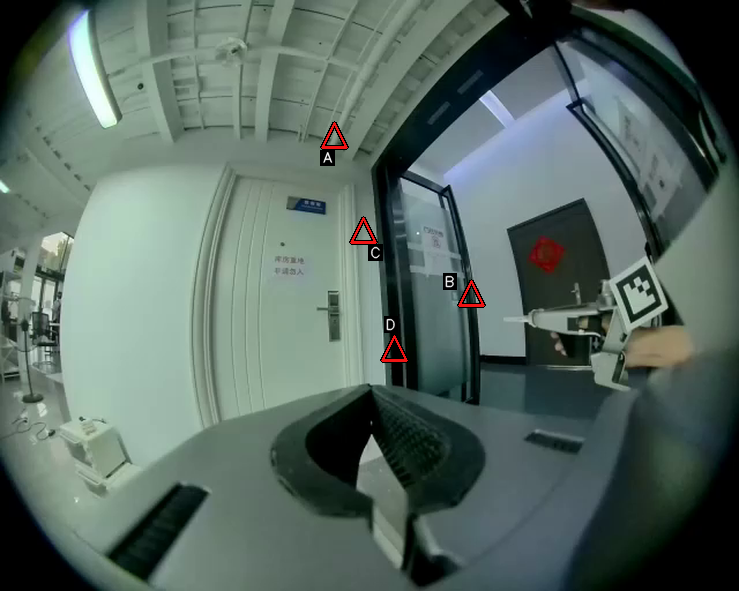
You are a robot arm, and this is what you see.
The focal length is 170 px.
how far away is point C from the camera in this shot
4.6ft

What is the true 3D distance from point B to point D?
3.2ft

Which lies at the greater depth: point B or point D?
point B

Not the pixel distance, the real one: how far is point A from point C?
3.2ft

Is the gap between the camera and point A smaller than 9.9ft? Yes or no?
yes

